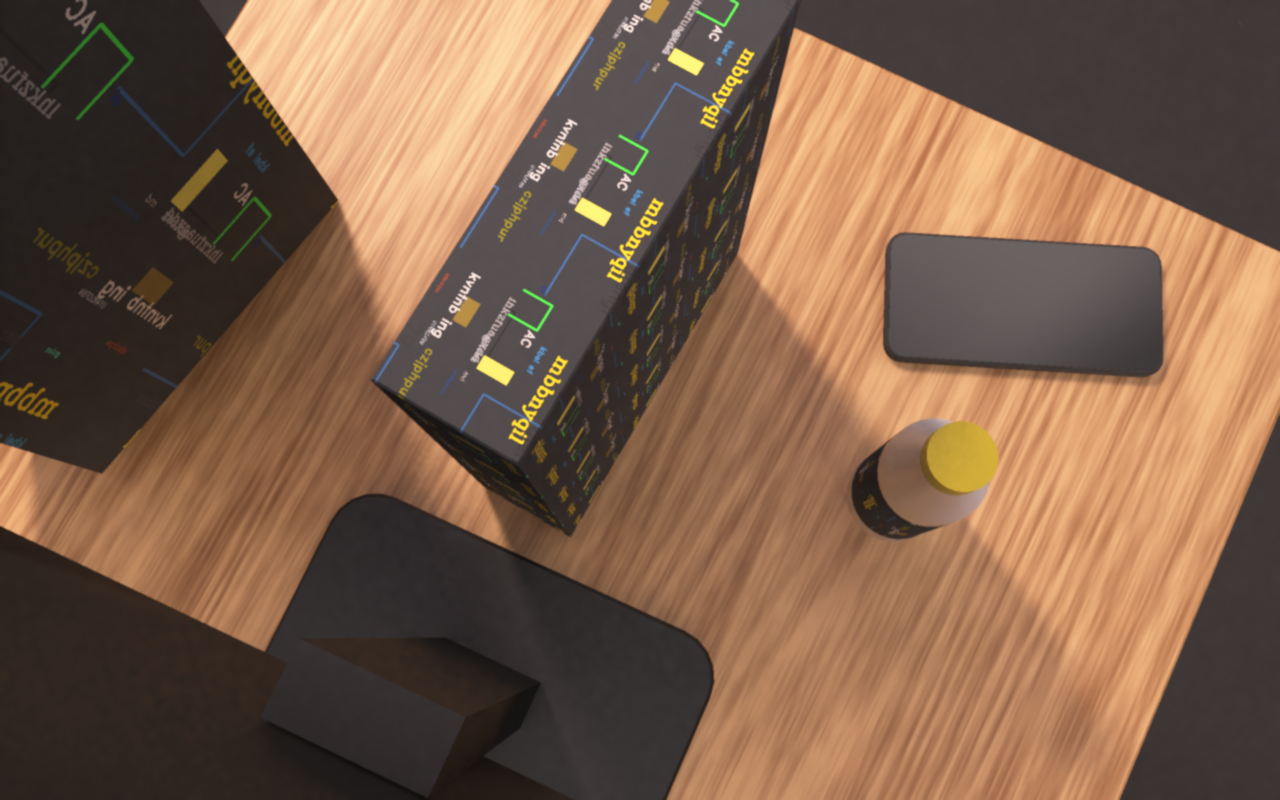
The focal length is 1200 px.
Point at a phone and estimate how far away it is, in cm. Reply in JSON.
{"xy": [1023, 305], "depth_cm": 65.9}
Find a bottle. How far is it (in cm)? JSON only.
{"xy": [922, 479], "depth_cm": 52.2}
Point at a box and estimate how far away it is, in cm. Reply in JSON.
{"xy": [595, 251], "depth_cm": 38.5}
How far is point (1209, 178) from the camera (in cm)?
153.0
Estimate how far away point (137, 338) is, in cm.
59.0
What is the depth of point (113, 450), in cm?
64.3
